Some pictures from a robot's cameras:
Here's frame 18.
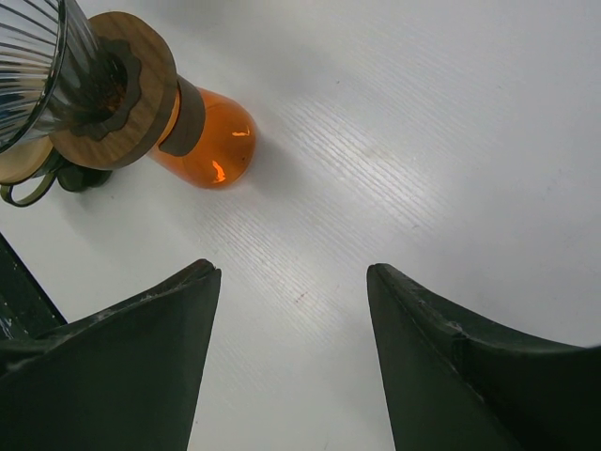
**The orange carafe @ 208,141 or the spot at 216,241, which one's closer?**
orange carafe @ 208,141

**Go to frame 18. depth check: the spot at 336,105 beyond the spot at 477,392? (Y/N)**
Y

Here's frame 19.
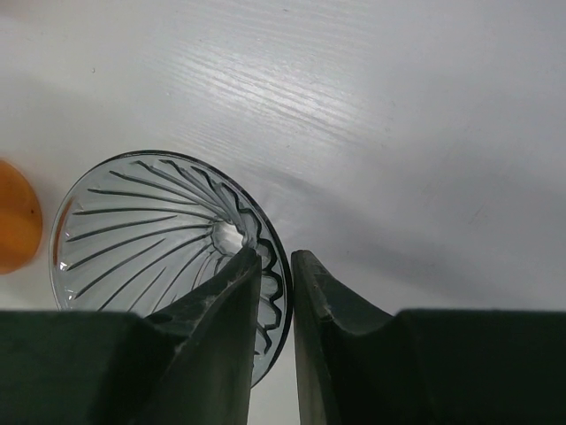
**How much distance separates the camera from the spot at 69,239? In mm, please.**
154

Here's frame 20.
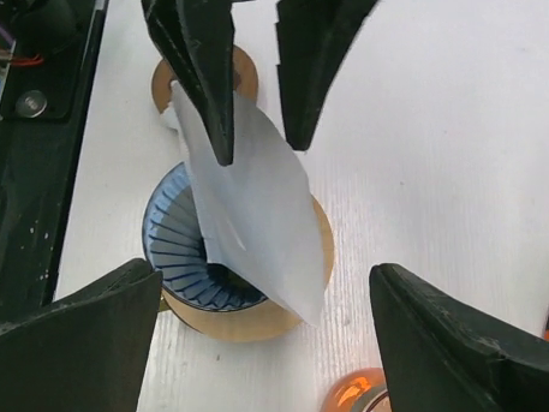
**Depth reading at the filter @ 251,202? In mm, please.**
229

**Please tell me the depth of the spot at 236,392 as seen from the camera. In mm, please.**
371

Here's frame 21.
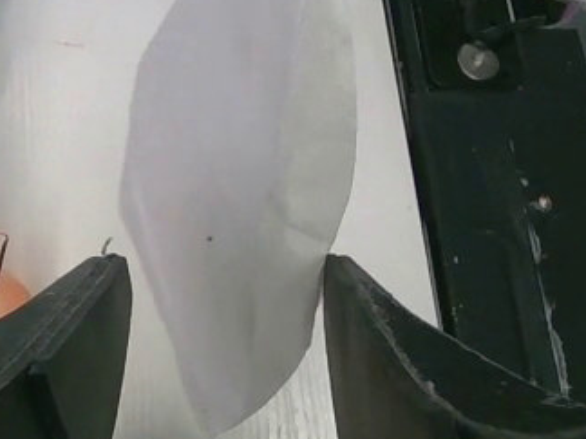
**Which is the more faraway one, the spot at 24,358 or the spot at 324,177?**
spot at 324,177

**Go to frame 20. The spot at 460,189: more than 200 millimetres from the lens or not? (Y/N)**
Y

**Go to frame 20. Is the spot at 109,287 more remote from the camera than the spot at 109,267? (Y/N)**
N

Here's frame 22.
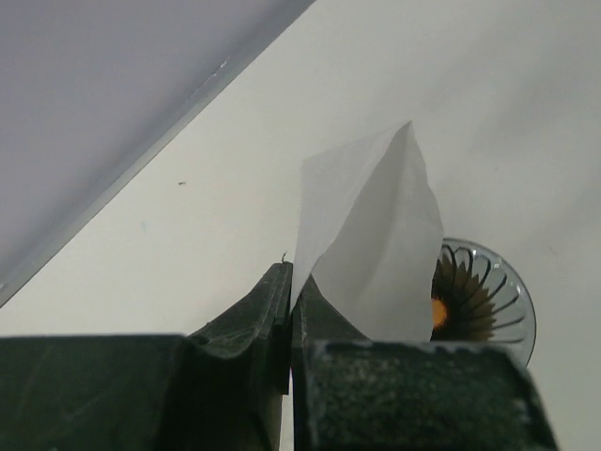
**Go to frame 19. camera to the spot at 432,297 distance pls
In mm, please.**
200

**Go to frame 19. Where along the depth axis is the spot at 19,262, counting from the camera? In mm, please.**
252

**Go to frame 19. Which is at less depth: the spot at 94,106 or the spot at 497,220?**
spot at 497,220

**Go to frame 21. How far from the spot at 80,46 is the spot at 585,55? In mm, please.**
353

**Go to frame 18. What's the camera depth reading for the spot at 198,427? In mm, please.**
347

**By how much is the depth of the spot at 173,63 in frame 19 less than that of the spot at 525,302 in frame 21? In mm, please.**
235

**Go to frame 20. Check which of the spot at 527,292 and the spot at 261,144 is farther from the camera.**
spot at 527,292

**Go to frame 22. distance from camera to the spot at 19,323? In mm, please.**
562

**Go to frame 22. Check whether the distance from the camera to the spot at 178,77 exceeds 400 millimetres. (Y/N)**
Y

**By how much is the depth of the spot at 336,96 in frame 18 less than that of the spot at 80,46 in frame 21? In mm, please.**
98

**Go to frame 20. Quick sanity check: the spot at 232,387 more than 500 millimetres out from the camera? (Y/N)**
N

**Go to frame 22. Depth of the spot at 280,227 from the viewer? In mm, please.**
501

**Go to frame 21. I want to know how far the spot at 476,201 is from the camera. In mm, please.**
459

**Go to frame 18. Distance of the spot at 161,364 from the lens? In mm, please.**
90

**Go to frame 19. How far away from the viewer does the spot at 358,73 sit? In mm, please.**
189

